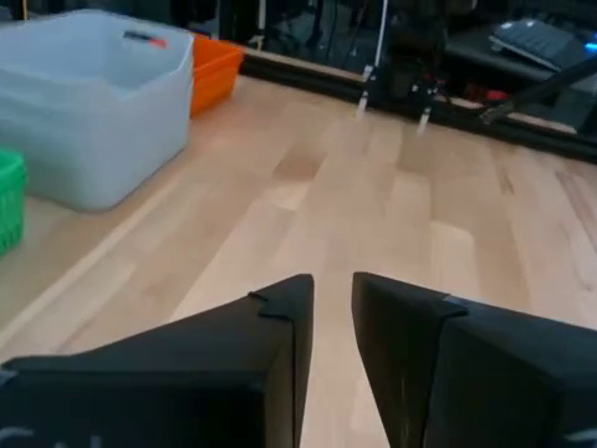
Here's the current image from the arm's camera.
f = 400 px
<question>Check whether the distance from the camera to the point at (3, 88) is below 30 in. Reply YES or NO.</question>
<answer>YES</answer>
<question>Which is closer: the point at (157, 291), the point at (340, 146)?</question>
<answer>point at (157, 291)</answer>
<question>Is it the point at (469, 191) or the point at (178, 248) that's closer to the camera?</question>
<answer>point at (178, 248)</answer>
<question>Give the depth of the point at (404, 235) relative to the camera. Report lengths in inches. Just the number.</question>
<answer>16.8</answer>
